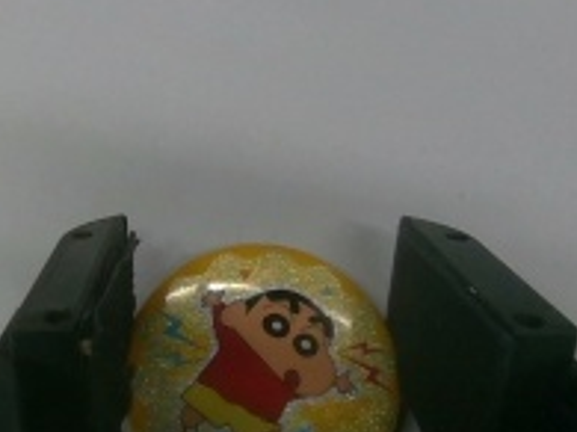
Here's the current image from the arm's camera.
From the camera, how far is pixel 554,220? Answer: About 13.1 cm.
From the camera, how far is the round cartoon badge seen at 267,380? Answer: About 8.5 cm.
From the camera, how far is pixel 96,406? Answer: About 7.0 cm.
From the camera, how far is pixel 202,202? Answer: About 12.2 cm.
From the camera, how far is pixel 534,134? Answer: About 14.0 cm.
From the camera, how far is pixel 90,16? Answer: About 14.0 cm.
